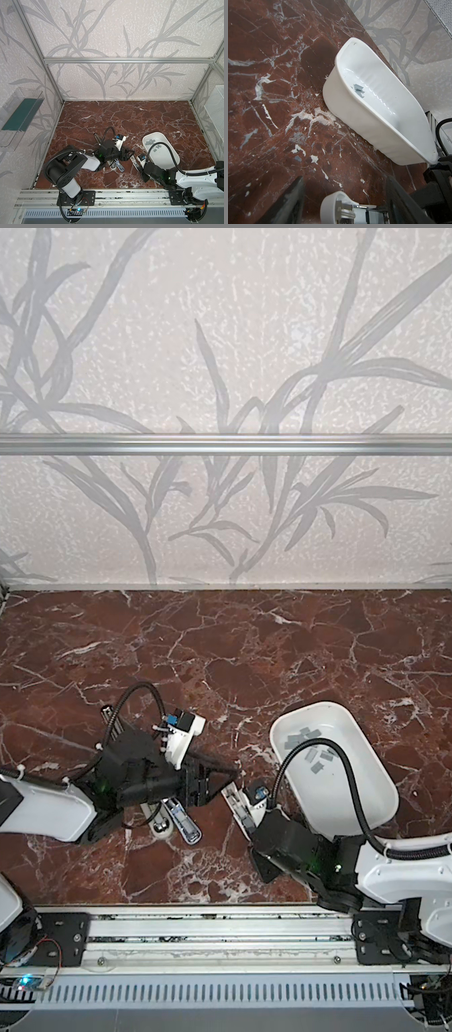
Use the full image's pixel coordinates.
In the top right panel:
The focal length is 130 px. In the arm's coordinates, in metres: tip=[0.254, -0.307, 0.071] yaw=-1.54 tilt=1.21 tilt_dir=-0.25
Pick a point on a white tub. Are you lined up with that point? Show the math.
White tub: at (350, 116)
Going straight down, the gripper lands at: (308, 193)
Error right in the picture ≈ 0.037 m
Error up in the picture ≈ 0.092 m
Picture right, in the arm's axes = (cos(yaw), sin(yaw)) = (cos(-1.54), sin(-1.54)) = (0.031, -1.000)
Picture up, in the arm's axes = (-sin(yaw), cos(yaw)) = (1.000, 0.031)
Move = error right × picture right + error up × picture up = 0.037 × (0.031, -1.000) + 0.092 × (1.000, 0.031) = (0.093, -0.034) m
New position = tip + move = (0.254, -0.307) + (0.093, -0.034) = (0.347, -0.341) m
Length of the move = √(0.093² + (-0.034)²) = 0.099 m
Lined up (within 0.02 m)? 0.099 ≥ 0.02, so no
